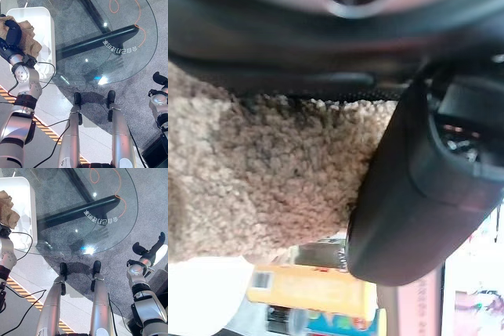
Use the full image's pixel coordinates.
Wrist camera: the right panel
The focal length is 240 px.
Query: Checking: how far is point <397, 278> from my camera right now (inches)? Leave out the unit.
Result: 3.2
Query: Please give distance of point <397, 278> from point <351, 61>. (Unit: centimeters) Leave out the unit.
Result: 7.0
